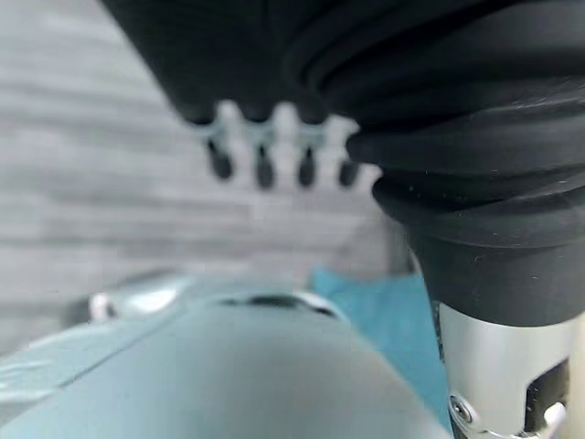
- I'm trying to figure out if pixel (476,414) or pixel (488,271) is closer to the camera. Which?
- pixel (488,271)
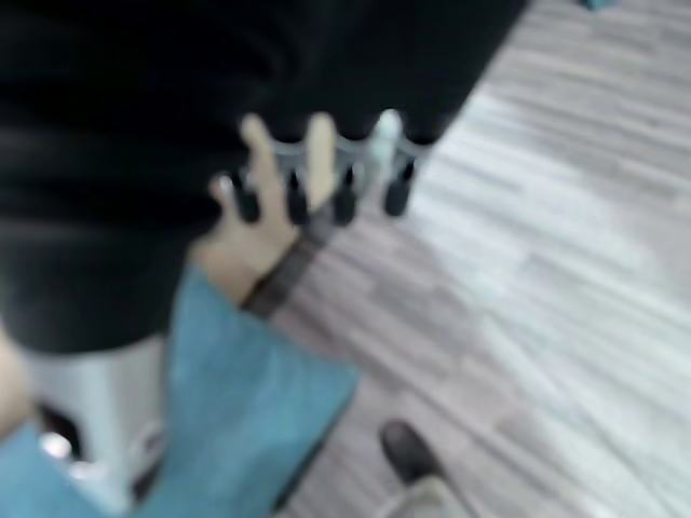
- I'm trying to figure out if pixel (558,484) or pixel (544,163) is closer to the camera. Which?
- pixel (558,484)
